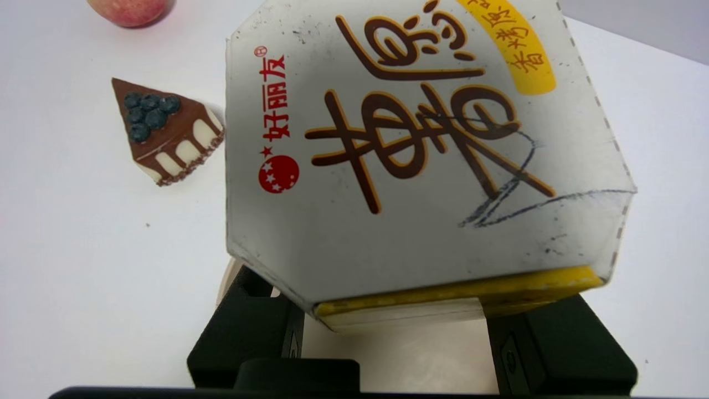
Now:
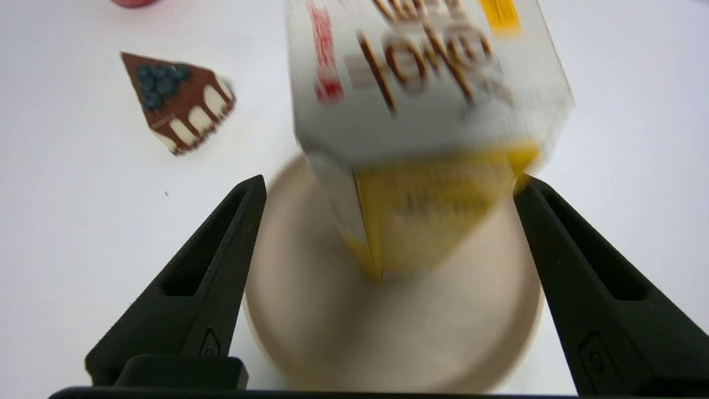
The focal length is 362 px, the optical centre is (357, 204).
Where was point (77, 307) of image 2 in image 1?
[42, 343]
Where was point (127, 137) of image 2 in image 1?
[112, 163]
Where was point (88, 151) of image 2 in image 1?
[70, 175]
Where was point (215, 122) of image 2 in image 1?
[203, 154]
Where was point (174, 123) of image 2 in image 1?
[160, 156]
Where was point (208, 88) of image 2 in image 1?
[198, 122]
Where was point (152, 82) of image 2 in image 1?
[140, 113]
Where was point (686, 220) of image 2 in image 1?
[676, 284]
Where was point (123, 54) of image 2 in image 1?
[114, 80]
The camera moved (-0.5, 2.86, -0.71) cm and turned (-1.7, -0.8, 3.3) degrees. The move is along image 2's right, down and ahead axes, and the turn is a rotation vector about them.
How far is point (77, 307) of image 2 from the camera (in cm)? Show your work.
In image 1: (42, 343)
Lens distortion: small
Corrected for the turn = (42, 343) rotated by (1.7, 0.8, -3.3) degrees = (62, 347)
Parallax in y = 347 - 307 = 40 px
Pixels from centre = 347 - 204 = 143 px
Depth = (focal length * move down - pixels from centre * move ahead) / parallax = (362 * 2.86 - 143 * (-0.71)) / 40 = (1035.32 - (-101.53)) / 40 = 1136.85 / 40 = 28.4 cm
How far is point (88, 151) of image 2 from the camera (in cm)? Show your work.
In image 1: (70, 175)
Lens distortion: small
Corrected for the turn = (70, 175) rotated by (1.7, 0.8, -3.3) degrees = (76, 181)
Parallax in y = 181 - 151 = 30 px
Pixels from centre = 181 - 204 = -23 px
Depth = (focal length * move down - pixels from centre * move ahead) / parallax = (362 * 2.86 - (-23) * (-0.71)) / 30 = (1035.32 - 16.33) / 30 = 1018.99 / 30 = 34.0 cm
